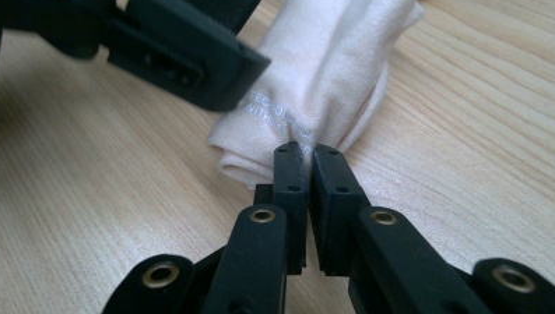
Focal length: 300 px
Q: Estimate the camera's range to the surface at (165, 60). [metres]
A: 0.080
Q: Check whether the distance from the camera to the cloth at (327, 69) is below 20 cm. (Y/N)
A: Y.
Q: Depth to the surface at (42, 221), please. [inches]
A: 4.7
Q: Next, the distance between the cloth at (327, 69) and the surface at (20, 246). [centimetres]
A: 12.9
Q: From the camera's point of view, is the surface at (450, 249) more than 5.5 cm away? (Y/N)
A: Y.
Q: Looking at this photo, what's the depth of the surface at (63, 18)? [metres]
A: 0.064
